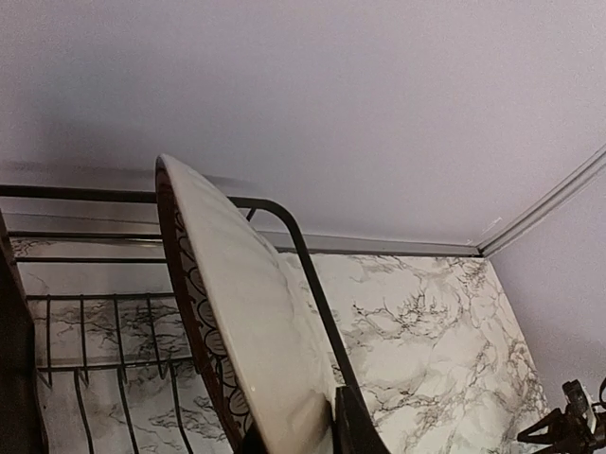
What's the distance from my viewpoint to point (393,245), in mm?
489
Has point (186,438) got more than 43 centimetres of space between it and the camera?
no
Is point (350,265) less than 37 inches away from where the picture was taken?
yes
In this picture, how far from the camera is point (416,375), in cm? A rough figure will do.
36
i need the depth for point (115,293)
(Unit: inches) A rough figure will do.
9
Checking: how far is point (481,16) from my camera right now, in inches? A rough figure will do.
8
